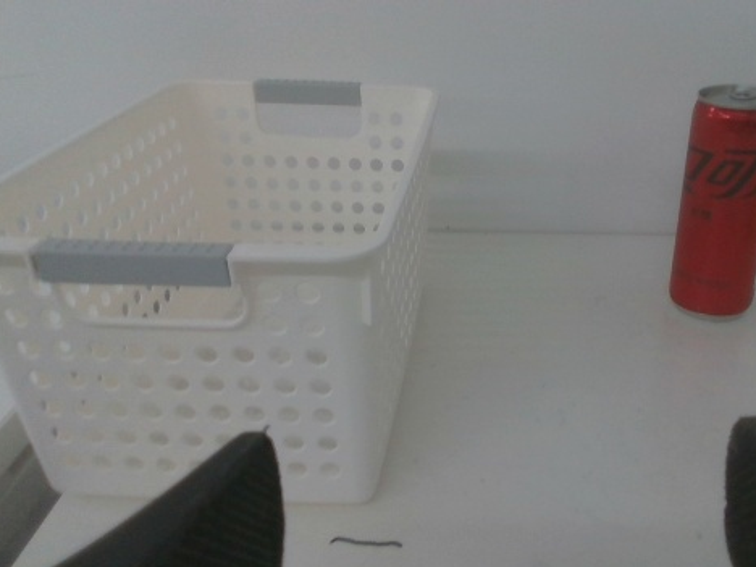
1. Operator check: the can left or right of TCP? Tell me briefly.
The can is positioned to the gripper's right.
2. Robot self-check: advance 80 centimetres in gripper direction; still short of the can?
no
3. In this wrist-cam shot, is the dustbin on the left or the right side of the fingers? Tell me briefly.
Aligning the TCP with the dustbin requires a shift to the left.
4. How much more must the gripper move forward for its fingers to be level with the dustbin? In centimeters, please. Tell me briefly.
To be level with the dustbin, the gripper must still advance 16.5 centimetres.
